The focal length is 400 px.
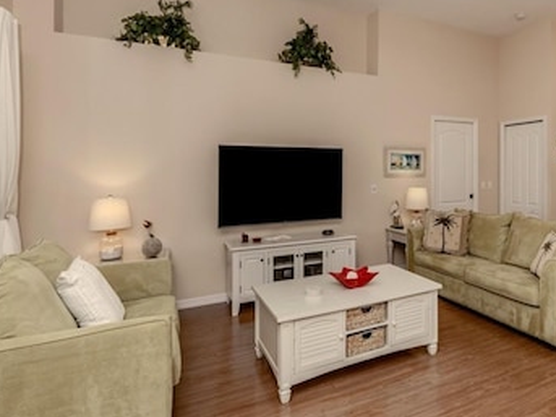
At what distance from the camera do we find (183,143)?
4.11 metres

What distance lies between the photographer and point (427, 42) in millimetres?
4882

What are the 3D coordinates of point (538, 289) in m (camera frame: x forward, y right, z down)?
(2.62, 1.91, 0.59)

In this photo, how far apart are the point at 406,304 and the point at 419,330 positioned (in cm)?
22

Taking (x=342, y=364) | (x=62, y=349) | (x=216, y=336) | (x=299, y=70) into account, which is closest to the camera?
(x=62, y=349)

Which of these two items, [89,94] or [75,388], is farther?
[89,94]

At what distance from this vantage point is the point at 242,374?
2739 millimetres

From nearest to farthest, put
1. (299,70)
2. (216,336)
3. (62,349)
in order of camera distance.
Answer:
(62,349), (216,336), (299,70)

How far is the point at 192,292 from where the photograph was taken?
166 inches

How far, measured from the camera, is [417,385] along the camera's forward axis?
7.72 ft

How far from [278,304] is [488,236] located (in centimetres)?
229

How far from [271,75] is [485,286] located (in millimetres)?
2958

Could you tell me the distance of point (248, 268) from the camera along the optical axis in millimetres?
3921

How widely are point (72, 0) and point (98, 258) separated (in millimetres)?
2367

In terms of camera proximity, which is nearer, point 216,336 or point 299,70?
point 216,336

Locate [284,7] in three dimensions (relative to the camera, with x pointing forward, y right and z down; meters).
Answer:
(4.56, 0.13, -2.29)

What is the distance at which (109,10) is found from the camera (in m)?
4.16

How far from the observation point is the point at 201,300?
423 centimetres

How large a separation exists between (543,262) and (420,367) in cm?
125

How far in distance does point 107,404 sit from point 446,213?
3301mm

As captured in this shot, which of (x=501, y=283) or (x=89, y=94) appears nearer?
(x=501, y=283)

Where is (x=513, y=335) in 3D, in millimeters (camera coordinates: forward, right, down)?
(2886, 1864, 999)

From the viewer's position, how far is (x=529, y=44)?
4.76m
